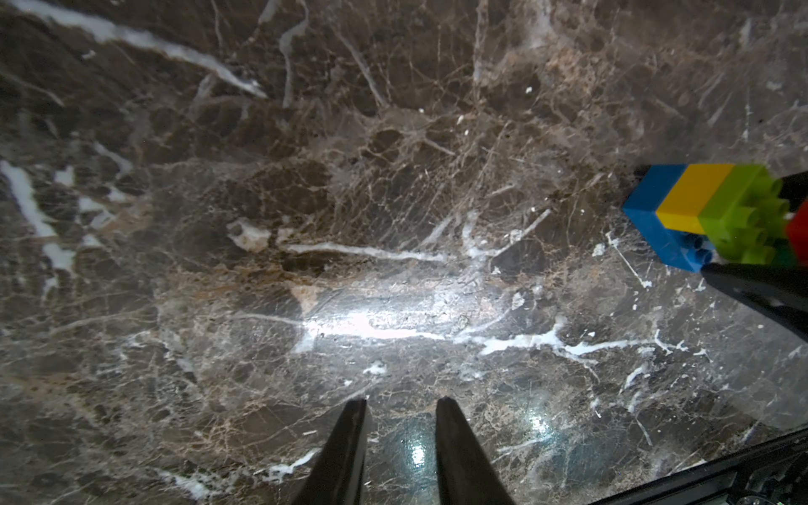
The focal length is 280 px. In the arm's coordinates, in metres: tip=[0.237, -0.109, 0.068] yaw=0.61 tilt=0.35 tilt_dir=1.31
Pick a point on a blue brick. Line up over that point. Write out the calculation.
Blue brick: at (680, 249)
Going straight down, the gripper lands at: (369, 325)
Gap right in the picture ≈ 0.185 m
Gap up in the picture ≈ 0.031 m
Picture right, in the arm's axes = (cos(yaw), sin(yaw)) = (cos(0.61), sin(0.61)) = (0.820, 0.573)
Picture up, in the arm's axes = (-sin(yaw), cos(yaw)) = (-0.573, 0.820)
Move = gap right · picture right + gap up · picture up = 0.185 · (0.820, 0.573) + 0.031 · (-0.573, 0.820) = (0.134, 0.131) m
Goal = tip + move = (0.237, -0.109) + (0.134, 0.131) = (0.371, 0.022) m
Distance to move = √(0.134² + 0.131²) = 0.187 m
Lined up before moving (within 0.02 m)? 0.187 ≥ 0.02, so no
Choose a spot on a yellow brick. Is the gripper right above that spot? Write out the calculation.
Yellow brick: at (694, 190)
Going straight down, the gripper lands at: (369, 325)
Gap right in the picture ≈ 0.171 m
Gap up in the picture ≈ 0.065 m
Picture right, in the arm's axes = (cos(yaw), sin(yaw)) = (cos(0.61), sin(0.61)) = (0.820, 0.573)
Picture up, in the arm's axes = (-sin(yaw), cos(yaw)) = (-0.573, 0.820)
Move = gap right · picture right + gap up · picture up = 0.171 · (0.820, 0.573) + 0.065 · (-0.573, 0.820) = (0.103, 0.151) m
Goal = tip + move = (0.237, -0.109) + (0.103, 0.151) = (0.340, 0.042) m
Distance to move = √(0.103² + 0.151²) = 0.183 m
Lined up (within 0.02 m)? 0.183 ≥ 0.02, so no
